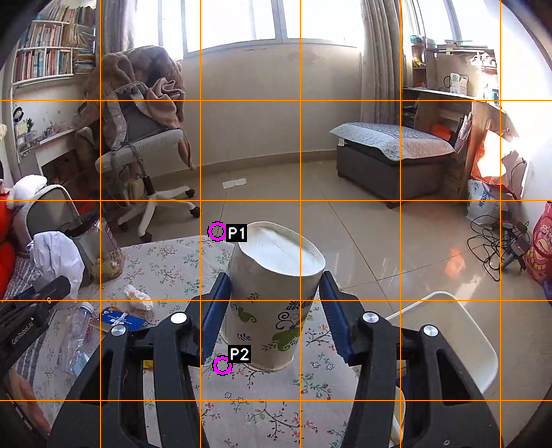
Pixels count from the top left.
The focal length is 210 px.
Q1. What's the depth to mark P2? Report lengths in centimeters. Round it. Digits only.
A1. 24

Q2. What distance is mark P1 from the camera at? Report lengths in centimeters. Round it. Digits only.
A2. 101

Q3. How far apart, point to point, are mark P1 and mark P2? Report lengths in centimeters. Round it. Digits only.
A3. 81

